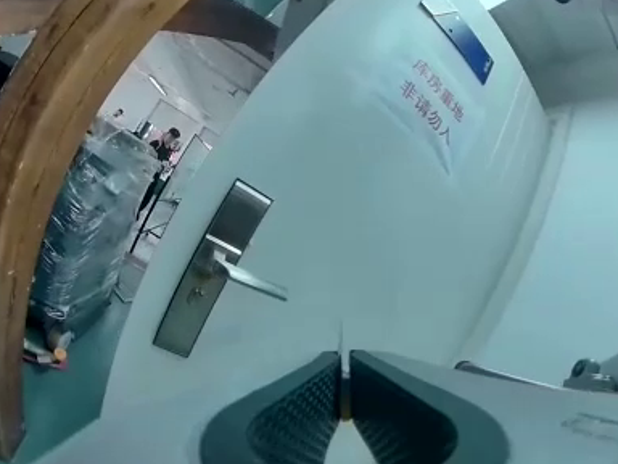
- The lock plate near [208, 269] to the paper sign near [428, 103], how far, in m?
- 0.568 metres
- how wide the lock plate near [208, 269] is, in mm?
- 67 millimetres
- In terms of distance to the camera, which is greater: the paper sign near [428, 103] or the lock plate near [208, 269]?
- the paper sign
